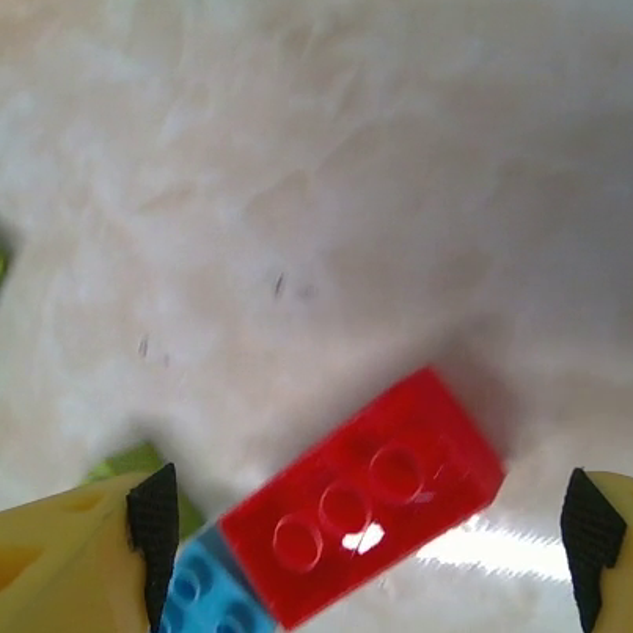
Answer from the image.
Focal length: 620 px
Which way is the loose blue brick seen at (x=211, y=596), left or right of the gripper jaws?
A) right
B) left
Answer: B) left
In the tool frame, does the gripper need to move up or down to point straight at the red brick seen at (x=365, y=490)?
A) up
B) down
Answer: B) down
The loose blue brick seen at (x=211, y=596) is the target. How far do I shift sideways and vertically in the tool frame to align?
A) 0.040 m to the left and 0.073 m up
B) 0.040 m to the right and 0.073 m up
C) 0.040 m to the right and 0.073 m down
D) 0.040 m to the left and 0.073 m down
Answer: D) 0.040 m to the left and 0.073 m down
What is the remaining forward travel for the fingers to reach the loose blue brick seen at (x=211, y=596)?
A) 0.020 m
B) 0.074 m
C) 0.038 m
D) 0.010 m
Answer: C) 0.038 m
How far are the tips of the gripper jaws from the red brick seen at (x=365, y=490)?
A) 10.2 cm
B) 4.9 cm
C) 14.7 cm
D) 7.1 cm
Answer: B) 4.9 cm
